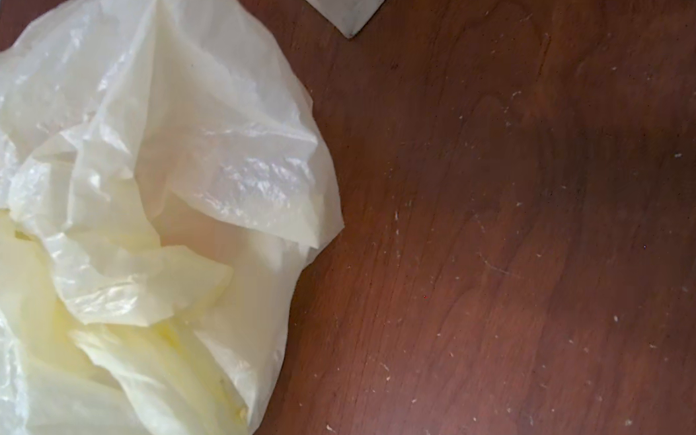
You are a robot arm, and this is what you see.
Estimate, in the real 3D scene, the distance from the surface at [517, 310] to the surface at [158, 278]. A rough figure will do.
The direct distance between the surface at [517, 310] and the surface at [158, 278] works out to 0.17 m.
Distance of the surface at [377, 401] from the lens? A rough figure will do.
The camera is separated from the surface at [377, 401] by 0.23 m.
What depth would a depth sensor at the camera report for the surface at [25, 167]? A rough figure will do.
The camera's distance to the surface at [25, 167] comes out to 0.10 m.
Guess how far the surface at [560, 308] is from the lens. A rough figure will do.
The surface at [560, 308] sits 0.21 m from the camera.
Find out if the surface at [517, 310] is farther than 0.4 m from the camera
No.
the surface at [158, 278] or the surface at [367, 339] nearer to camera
Depth-wise, of the surface at [158, 278] and the surface at [367, 339], the nearer is the surface at [158, 278].
